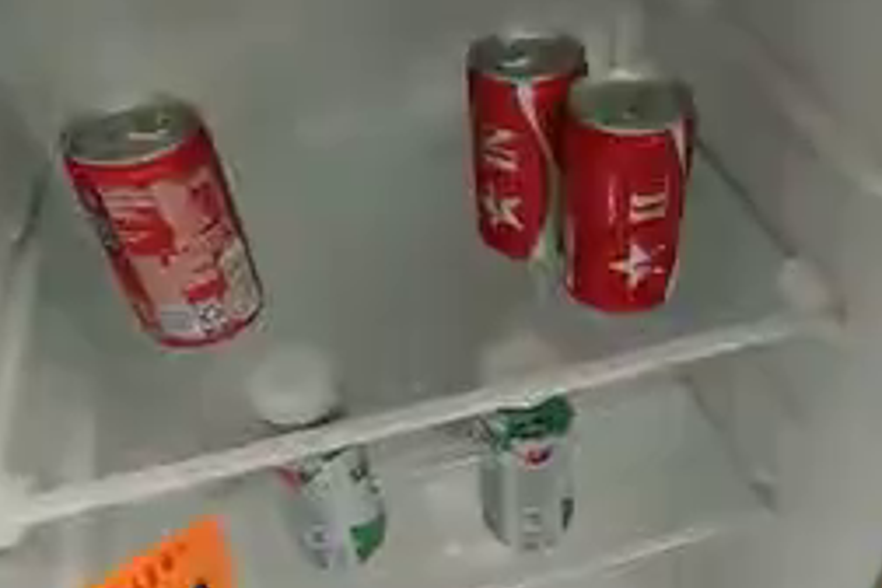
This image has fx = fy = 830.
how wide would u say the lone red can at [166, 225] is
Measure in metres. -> Around 0.058 m.
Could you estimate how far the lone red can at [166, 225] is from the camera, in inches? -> Around 13.8 in.
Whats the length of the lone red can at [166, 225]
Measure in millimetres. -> Around 106 mm.
